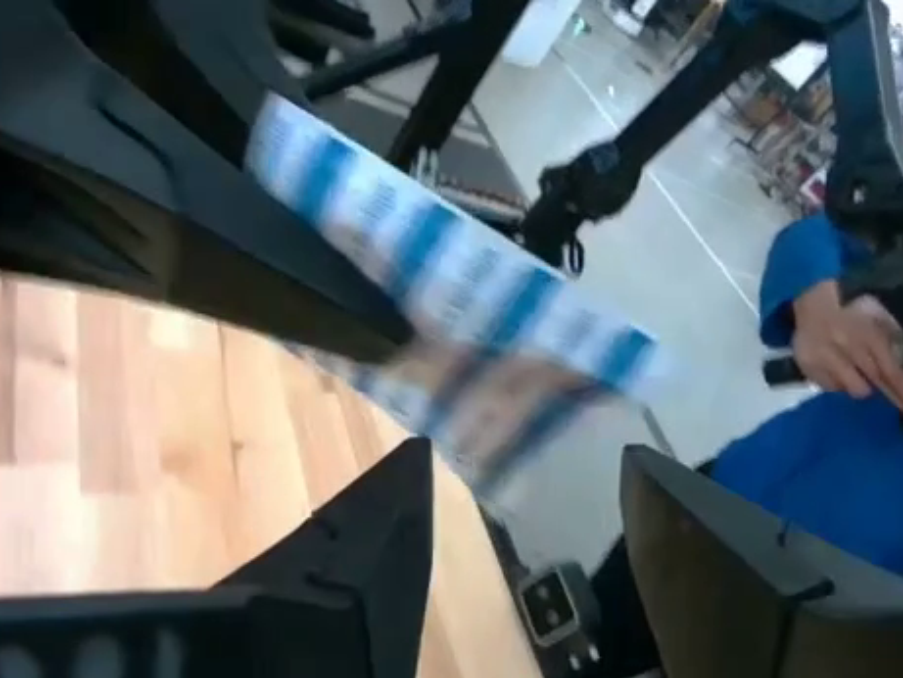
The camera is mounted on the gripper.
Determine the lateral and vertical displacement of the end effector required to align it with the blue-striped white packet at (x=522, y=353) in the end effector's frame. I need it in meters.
0.003 m left / 0.021 m up.
